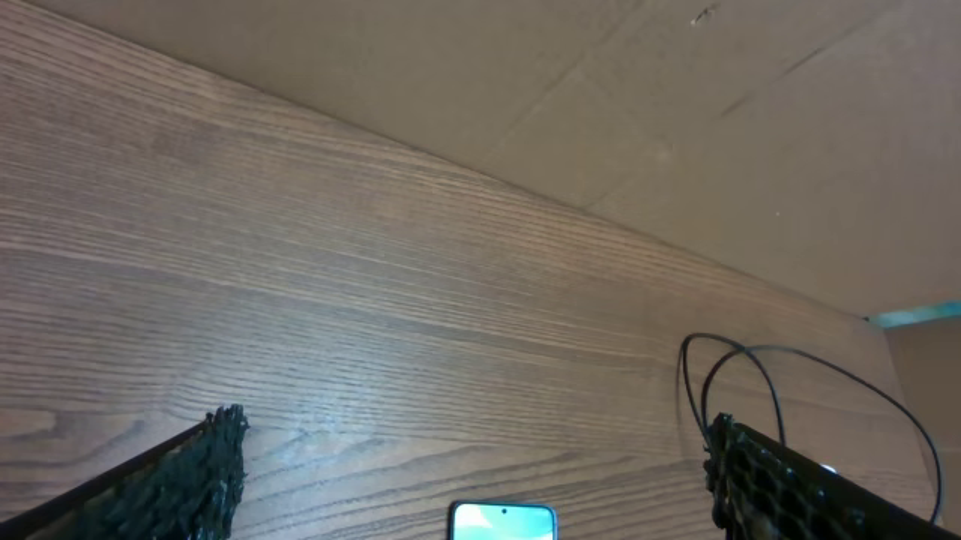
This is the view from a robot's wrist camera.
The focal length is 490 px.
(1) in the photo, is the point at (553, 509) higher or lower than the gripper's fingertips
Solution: In the photo, the point at (553, 509) appears lower than the gripper's fingertips.
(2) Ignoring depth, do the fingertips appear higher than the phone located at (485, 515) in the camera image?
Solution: Yes.
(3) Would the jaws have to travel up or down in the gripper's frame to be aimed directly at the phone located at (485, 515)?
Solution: It's down in the gripper's frame.
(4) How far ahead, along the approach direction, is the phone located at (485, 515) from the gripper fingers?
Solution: Estimated 0.173 metres.
